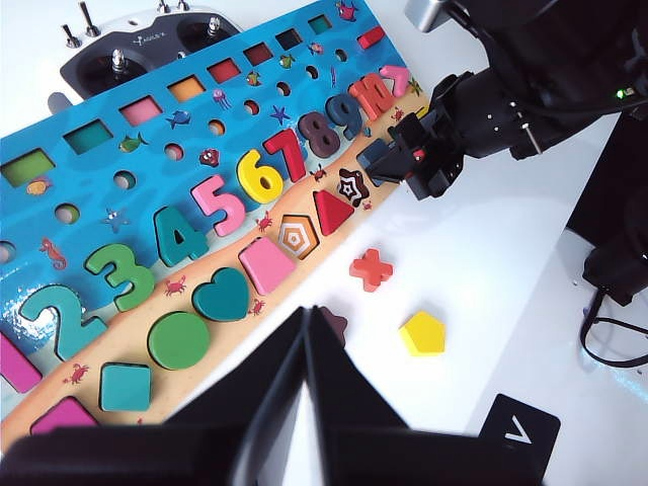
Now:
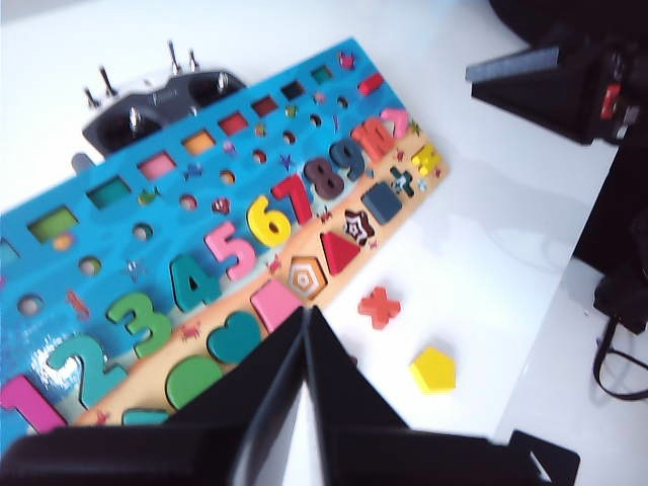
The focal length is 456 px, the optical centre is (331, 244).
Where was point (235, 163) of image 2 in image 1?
[225, 113]
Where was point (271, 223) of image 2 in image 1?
[263, 178]
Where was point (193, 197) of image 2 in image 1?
[180, 147]
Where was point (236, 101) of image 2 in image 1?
[228, 47]
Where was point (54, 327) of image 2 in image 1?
[28, 276]
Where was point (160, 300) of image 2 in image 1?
[143, 252]
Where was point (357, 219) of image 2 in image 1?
[352, 179]
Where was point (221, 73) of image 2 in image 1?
[213, 16]
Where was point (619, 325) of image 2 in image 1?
[606, 296]
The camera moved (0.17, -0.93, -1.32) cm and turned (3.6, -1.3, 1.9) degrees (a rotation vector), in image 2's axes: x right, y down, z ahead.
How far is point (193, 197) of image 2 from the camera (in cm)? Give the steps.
Match in image 1: (180, 147)
Lens distortion: small
With the camera's turn undone = (180, 147) rotated by (-3.6, 1.3, -1.9) degrees = (190, 182)
Disparity in y = 182 - 197 = -15 px
Pixels from centre = 182 - 244 = -62 px
Depth = (focal length × move down - pixels from centre × move ahead) / disparity = (456 × (-0.93) - (-62) × (-1.32)) / (-15) = (-424.08 - 81.84) / (-15) = -505.92 / (-15) = 33.7 cm
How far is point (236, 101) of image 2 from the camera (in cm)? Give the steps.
Match in image 1: (228, 47)
Lens distortion: small
With the camera's turn undone = (228, 47) rotated by (-3.6, 1.3, -1.9) degrees = (235, 84)
Disparity in y = 84 - 101 = -17 px
Pixels from centre = 84 - 244 = -160 px
Depth = (focal length × move down - pixels from centre × move ahead) / disparity = (456 × (-0.93) - (-160) × (-1.32)) / (-17) = (-424.08 - 211.2) / (-17) = -635.28 / (-17) = 37.4 cm
